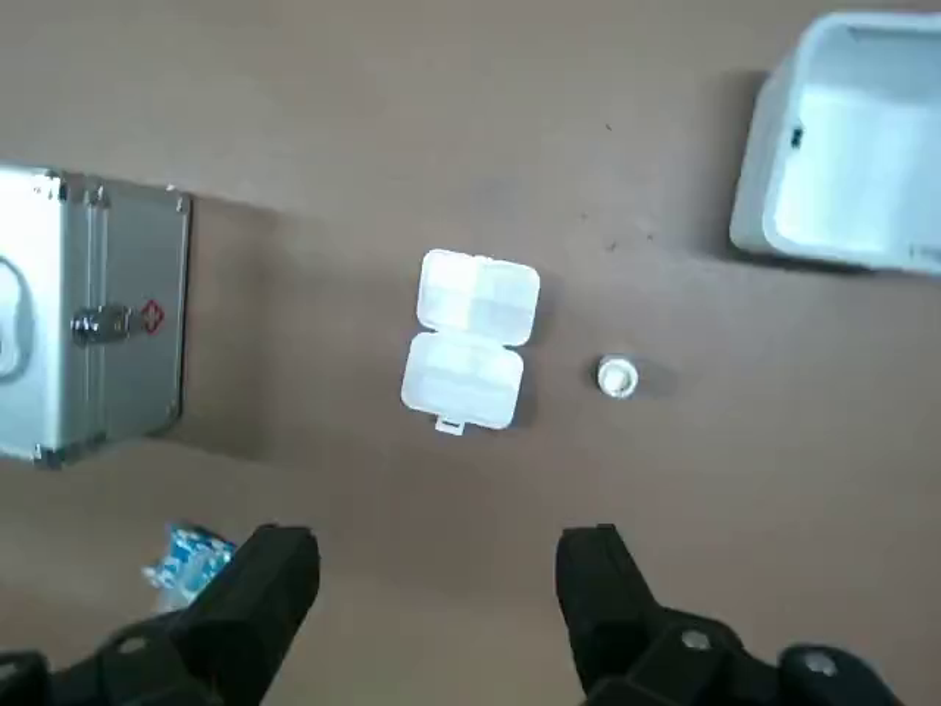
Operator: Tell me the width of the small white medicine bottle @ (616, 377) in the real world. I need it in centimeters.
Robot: 3.5
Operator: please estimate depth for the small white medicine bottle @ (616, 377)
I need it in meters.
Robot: 0.487
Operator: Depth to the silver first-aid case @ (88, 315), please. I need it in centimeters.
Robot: 47.4
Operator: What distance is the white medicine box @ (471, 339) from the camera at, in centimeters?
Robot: 53.5
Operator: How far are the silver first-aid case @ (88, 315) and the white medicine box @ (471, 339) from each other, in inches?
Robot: 12.9
